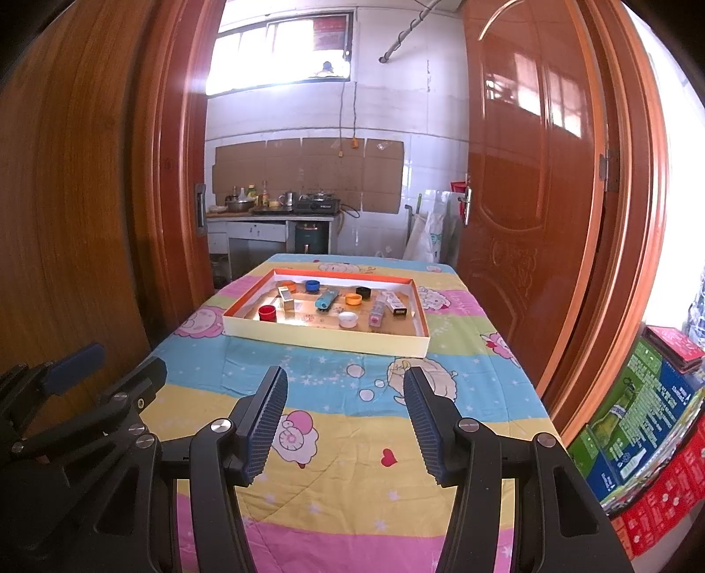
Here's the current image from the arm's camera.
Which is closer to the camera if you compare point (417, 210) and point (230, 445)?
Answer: Point (230, 445).
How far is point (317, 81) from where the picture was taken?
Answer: 1.84m.
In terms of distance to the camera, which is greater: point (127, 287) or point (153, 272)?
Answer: Point (153, 272).
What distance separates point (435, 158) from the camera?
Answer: 2.05m.
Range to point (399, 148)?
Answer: 2.05m.
